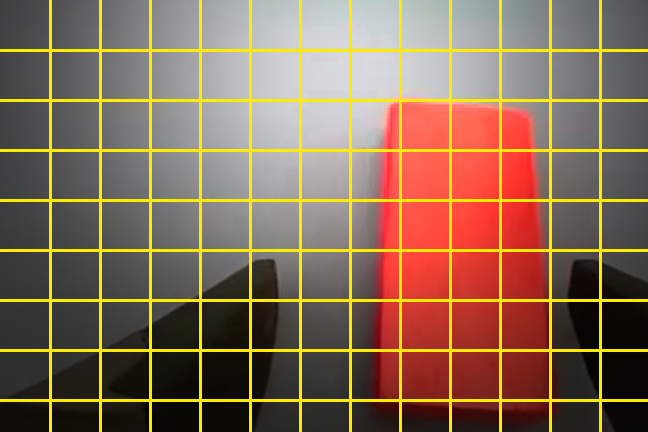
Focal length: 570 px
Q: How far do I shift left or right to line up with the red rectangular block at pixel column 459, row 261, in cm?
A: 0.6cm to the right
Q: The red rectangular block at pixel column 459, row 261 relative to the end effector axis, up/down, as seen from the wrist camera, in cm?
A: 0.8cm up
